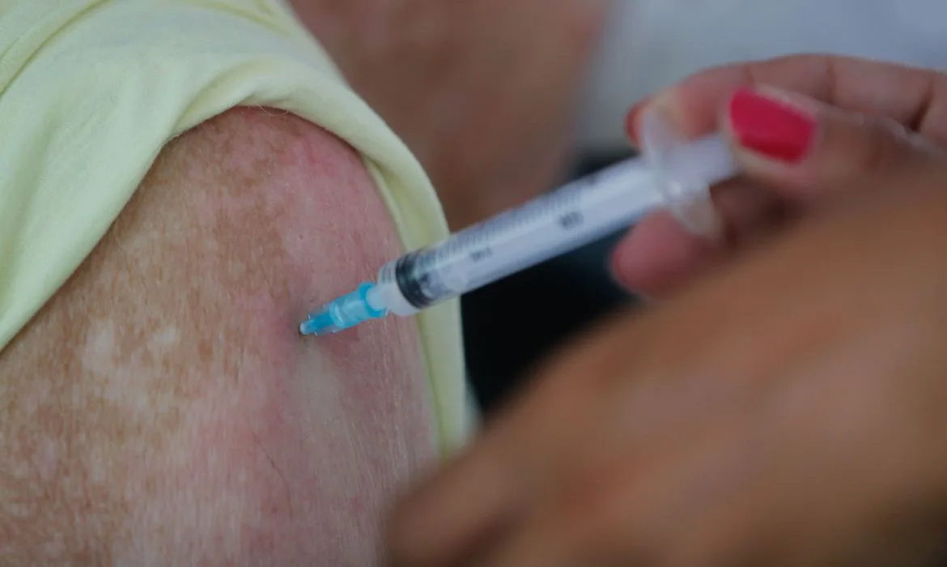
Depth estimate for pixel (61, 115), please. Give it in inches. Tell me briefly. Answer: Relative to the camera, pixel (61, 115) sits at a depth of 7.4 inches.
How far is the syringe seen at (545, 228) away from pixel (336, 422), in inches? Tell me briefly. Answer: From the syringe seen at (545, 228) to pixel (336, 422) it is 2.1 inches.
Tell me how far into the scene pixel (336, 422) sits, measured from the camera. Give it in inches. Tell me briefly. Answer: The depth of pixel (336, 422) is 7.8 inches.
